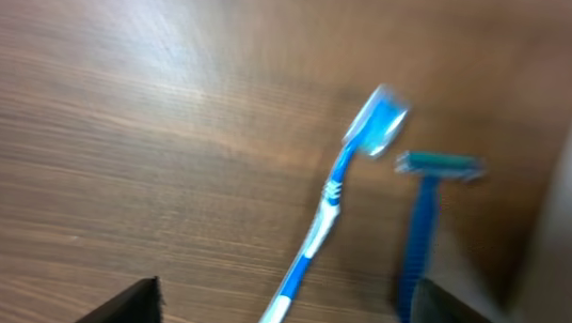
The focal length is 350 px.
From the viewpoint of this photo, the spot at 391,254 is 0.221 metres away.
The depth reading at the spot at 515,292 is 0.219 metres.
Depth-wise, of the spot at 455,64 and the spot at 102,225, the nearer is the spot at 455,64.
